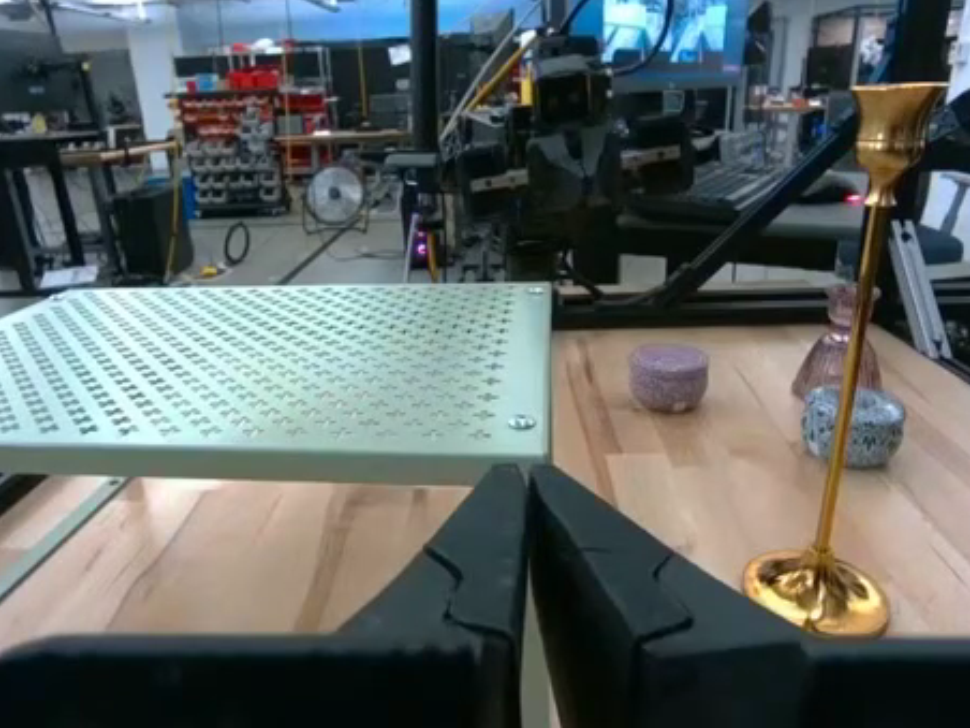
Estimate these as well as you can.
**Question:** I want to point straight at the slim gold candlestick seen at column 803, row 583. In my camera view, up or down? Return JSON.
**Answer:** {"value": "down"}

**Question:** What is the depth gap between the gripper fingertips and the slim gold candlestick seen at column 803, row 583, along the approach direction only (centimetres)? Return JSON.
**Answer:** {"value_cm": 18.4}

**Question:** Left of the end effector or right of it, where's the slim gold candlestick seen at column 803, row 583? Return JSON.
**Answer:** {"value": "right"}

